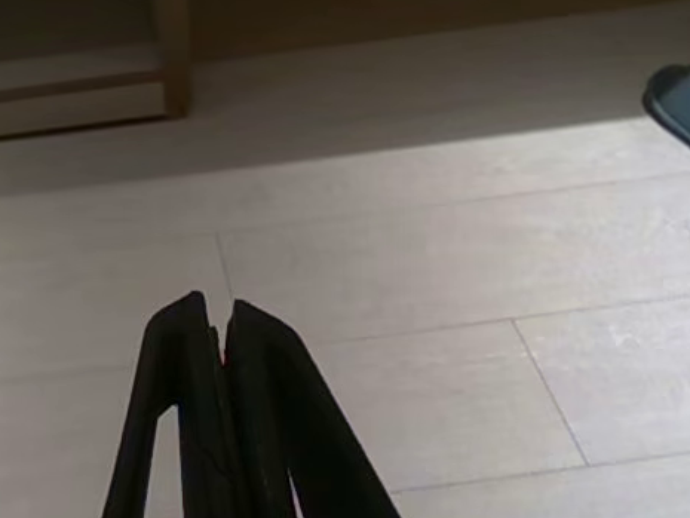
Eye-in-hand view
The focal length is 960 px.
The photo places the point at (689, 468) at a depth of 0.93 m.
The photo places the point at (494, 55) at a depth of 1.45 m.
The photo places the point at (667, 186) at a depth of 1.25 m.
The photo places the point at (561, 134) at a depth of 1.32 m.
The photo places the point at (310, 180) at a depth of 1.23 m.
The photo places the point at (582, 9) at a depth of 1.56 m.
The estimated depth of the point at (178, 109) from the camera is 1.31 m.
Measured point to point, the point at (582, 9) and the point at (561, 134) are 0.32 m apart.
